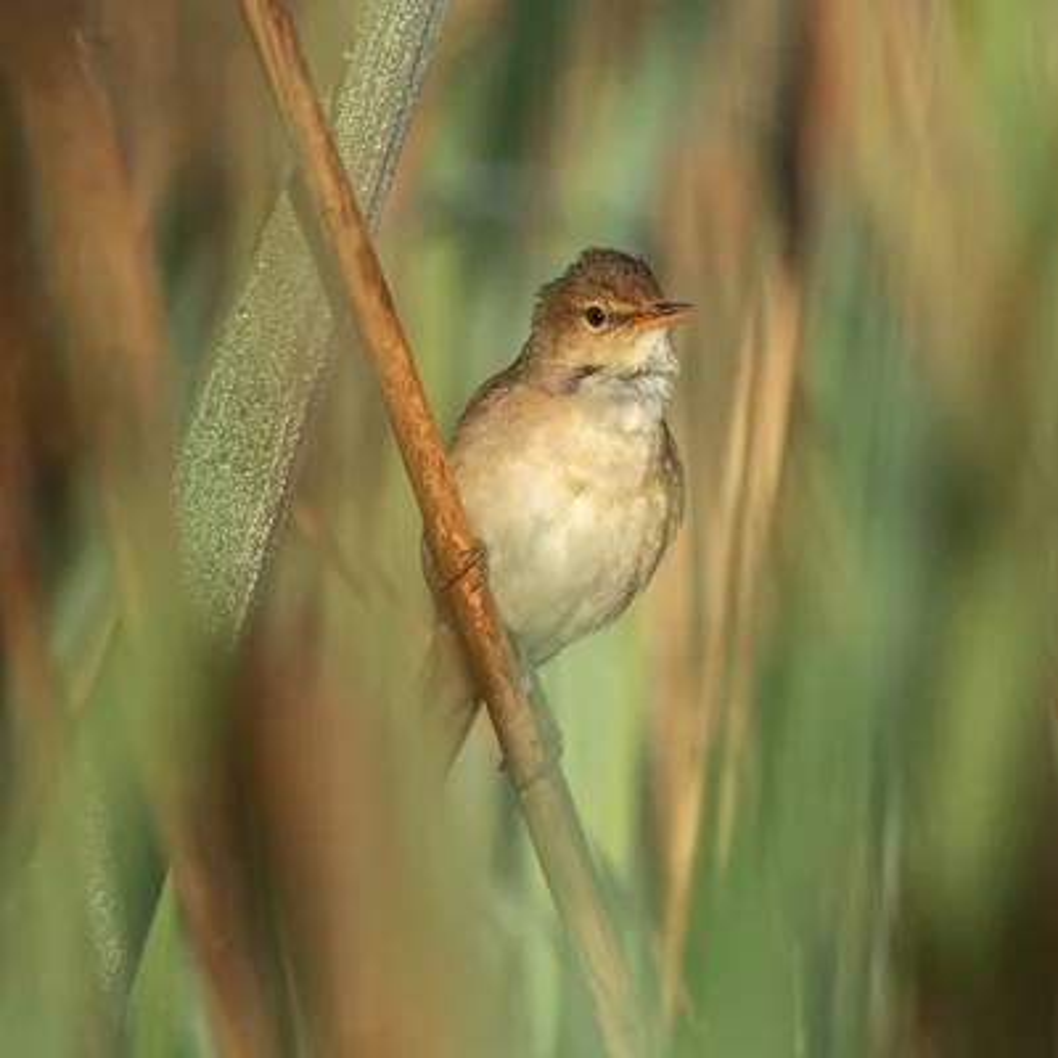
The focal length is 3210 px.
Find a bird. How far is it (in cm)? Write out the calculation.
Location: (567, 469)
Endpoints: (456, 744), (630, 257)
Apparent size = sqrt((630 - 456)^2 + (744 - 257)^2) = 517 px
True size ≈ 10.0 cm
Depth = focal length * true size / apparent size = 3210 * 10.0 / 517 = 62.1 cm
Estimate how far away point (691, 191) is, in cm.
55.0
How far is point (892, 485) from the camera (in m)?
0.408
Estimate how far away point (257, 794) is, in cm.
40.2
